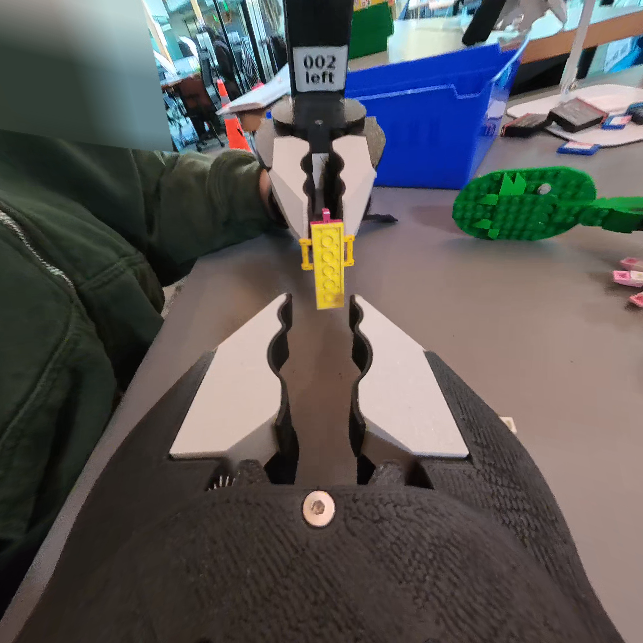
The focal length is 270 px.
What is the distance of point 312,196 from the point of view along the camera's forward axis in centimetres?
22.0

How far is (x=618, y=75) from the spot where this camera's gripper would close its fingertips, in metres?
0.734

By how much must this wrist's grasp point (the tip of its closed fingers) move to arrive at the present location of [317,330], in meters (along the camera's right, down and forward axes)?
(-0.003, 0.021, 0.071)

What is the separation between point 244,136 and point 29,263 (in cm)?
326.2

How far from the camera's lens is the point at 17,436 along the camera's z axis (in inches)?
6.02

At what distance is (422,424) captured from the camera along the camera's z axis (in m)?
0.070

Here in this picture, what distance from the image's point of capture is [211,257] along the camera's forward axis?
0.345 m

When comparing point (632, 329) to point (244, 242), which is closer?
point (632, 329)

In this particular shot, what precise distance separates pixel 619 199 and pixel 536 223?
48 mm

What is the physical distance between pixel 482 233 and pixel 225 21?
6.486 metres

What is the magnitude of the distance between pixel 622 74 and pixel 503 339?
25.95 inches

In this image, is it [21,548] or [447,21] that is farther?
[447,21]

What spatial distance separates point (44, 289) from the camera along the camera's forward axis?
0.175 metres

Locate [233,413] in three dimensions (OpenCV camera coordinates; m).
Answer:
(-0.024, 0.025, 0.073)

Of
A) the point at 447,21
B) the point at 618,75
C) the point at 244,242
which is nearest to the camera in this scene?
the point at 244,242

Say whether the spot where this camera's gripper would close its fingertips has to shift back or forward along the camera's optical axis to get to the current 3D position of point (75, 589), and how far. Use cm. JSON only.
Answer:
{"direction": "back", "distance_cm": 10.9}

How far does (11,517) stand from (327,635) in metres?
0.213

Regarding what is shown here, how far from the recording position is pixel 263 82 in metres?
1.344

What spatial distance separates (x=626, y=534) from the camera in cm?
11.3

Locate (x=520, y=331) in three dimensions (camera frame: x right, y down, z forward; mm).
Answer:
(137, 7, 185)

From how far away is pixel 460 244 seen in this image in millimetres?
259

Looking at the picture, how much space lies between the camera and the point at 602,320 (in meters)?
0.178

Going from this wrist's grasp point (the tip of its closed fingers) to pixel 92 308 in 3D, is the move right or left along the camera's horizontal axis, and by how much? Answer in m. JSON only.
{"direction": "left", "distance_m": 0.183}

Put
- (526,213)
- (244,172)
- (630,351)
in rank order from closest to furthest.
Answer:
(630,351) < (526,213) < (244,172)

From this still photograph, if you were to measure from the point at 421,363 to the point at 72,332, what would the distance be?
0.228m

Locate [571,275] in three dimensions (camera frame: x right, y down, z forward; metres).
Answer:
(0.192, -0.035, 0.207)
